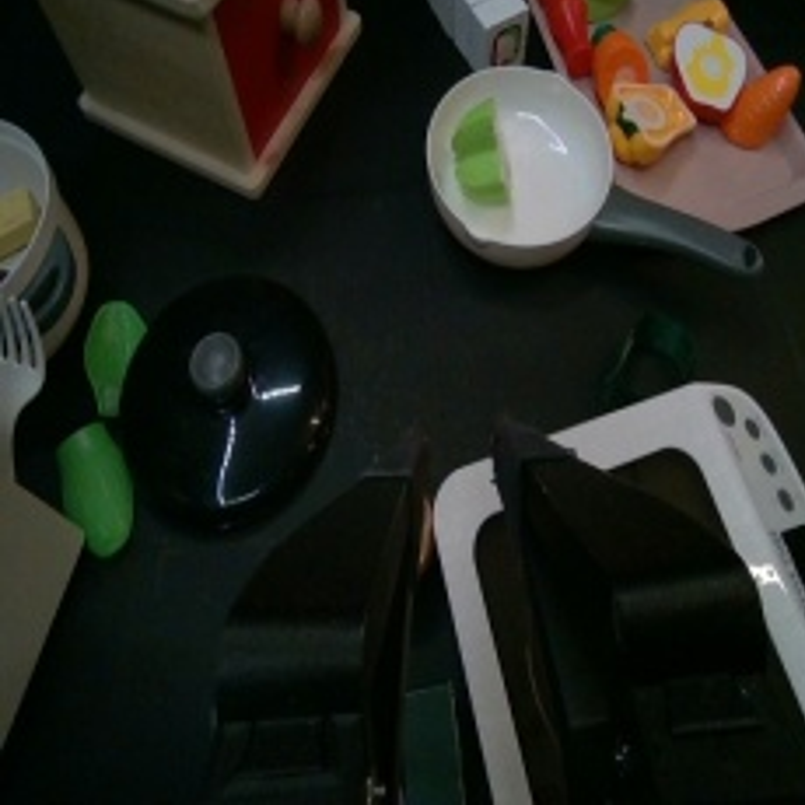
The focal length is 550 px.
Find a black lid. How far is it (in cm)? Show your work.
Pixel: (229, 400)
Edge pixels: (155, 325), (304, 473)
Apparent size = √((304 − 155)² + (473 − 325)²) = 210 px
Actual size ≈ 10.7 cm
Distance = focal length × actual size ÷ apparent size = 550 × 10.7 ÷ 210 = 28.0 cm
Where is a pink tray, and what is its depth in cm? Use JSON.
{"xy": [708, 176], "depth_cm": 38.4}
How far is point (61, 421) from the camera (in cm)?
30.3
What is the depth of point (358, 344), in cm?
32.6
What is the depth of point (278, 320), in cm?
31.1
